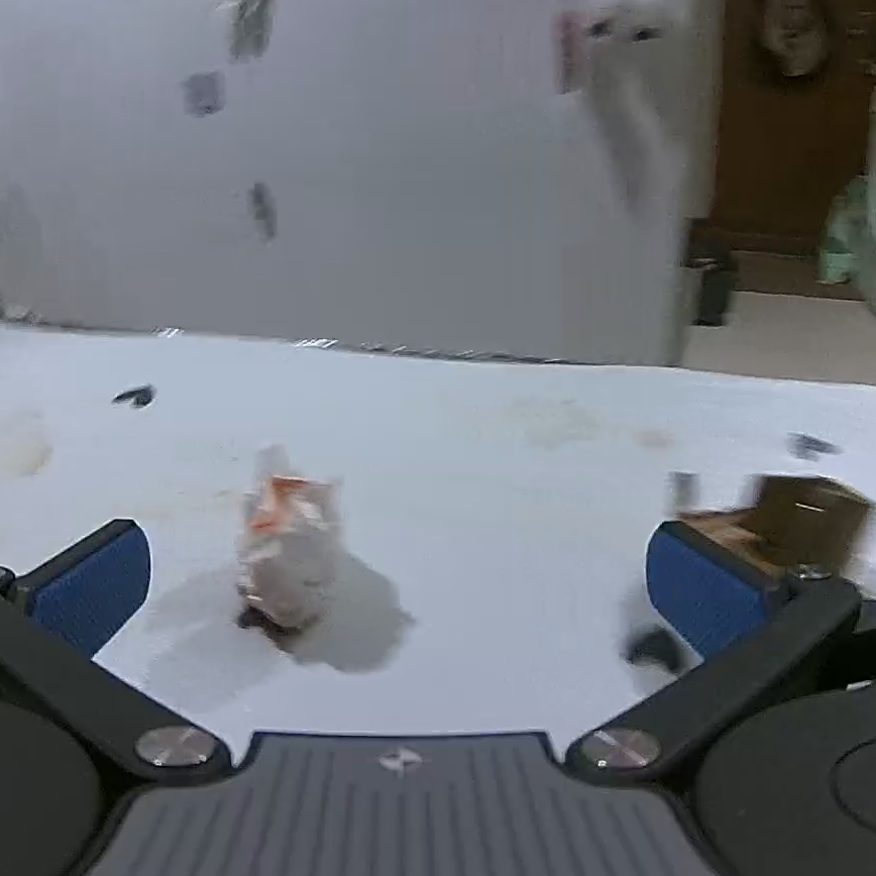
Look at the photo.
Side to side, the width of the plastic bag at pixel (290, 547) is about 38 mm.
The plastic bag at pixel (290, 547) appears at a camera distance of 269 mm.
